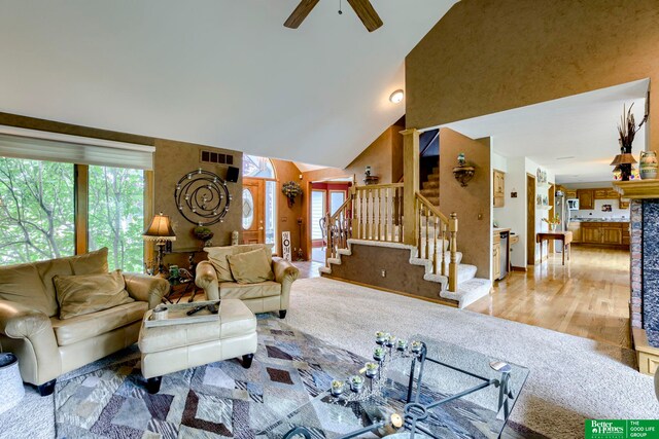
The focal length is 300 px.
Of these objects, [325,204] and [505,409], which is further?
[325,204]

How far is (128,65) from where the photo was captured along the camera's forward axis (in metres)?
3.44

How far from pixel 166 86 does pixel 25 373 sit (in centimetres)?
329

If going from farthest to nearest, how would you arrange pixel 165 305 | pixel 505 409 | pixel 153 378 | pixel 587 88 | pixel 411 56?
pixel 411 56 → pixel 587 88 → pixel 165 305 → pixel 153 378 → pixel 505 409

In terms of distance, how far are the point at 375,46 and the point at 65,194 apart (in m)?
4.80

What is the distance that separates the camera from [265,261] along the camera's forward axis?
396 centimetres

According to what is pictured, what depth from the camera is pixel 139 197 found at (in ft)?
15.6

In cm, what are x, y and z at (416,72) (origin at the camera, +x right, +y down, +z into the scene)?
(134, -226, 464)

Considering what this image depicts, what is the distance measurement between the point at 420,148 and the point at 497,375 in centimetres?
649

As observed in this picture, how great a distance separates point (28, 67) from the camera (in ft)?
10.2

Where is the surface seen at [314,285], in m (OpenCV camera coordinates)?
(-0.26, 1.17, 5.35)

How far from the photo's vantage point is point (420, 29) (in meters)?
4.41

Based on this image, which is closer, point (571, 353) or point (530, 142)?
point (571, 353)

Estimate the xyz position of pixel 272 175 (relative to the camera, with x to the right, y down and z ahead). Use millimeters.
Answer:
(-1489, -1153, 7859)

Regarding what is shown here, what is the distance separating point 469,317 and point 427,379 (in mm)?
1898

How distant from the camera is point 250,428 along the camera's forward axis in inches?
72.0

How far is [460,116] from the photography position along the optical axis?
162 inches

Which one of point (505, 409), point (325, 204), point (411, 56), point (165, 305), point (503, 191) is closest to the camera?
point (505, 409)

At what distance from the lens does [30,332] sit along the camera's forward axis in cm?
206

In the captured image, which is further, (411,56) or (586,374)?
(411,56)

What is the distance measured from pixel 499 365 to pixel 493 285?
3.83 metres

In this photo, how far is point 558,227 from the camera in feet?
34.0

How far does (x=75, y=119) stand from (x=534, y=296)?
696 cm
